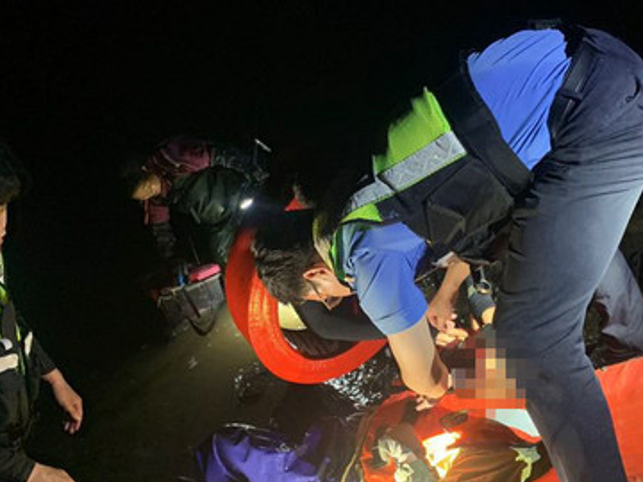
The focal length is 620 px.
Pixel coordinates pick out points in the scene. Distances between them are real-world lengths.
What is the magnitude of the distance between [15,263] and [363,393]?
18.4 feet

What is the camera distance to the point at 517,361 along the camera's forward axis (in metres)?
1.98

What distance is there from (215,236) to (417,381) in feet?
8.02

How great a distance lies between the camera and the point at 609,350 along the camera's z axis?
310 cm

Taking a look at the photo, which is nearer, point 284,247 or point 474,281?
point 284,247

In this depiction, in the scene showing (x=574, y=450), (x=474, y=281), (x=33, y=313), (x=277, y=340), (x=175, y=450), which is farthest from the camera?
(x=33, y=313)

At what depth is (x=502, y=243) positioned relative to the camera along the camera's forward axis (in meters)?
2.30

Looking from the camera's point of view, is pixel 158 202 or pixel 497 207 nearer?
pixel 497 207

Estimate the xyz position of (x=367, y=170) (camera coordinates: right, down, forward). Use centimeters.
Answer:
(16, -24, 207)

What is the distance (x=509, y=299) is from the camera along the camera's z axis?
1978 millimetres

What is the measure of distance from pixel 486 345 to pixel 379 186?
0.67 meters

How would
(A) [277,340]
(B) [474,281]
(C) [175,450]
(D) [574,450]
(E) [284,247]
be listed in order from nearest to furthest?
(D) [574,450]
(E) [284,247]
(A) [277,340]
(B) [474,281]
(C) [175,450]

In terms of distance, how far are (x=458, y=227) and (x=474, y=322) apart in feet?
4.63

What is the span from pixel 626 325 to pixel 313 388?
209 centimetres

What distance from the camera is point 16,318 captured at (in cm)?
296

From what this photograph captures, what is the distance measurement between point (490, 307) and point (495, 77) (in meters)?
1.46

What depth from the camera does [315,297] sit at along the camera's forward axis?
2.44 meters

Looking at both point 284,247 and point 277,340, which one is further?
point 277,340

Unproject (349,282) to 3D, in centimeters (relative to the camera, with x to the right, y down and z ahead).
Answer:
(11, 16, 230)

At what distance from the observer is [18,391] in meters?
2.77

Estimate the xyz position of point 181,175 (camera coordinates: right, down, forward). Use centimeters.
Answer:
(-105, -49, 471)

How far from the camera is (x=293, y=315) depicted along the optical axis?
119 inches

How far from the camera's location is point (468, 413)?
8.99ft
